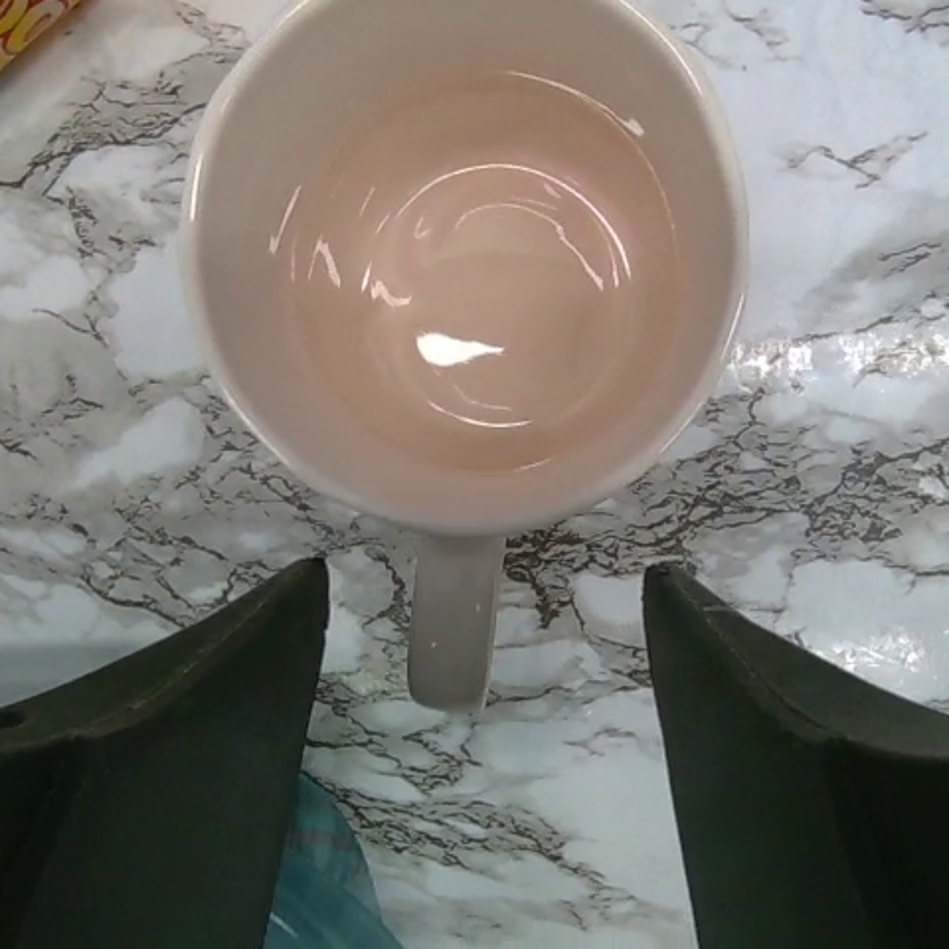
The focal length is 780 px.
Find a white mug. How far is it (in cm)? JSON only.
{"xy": [463, 259], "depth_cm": 19.8}
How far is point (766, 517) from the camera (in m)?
0.210
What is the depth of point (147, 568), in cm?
22.0
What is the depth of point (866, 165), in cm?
19.6
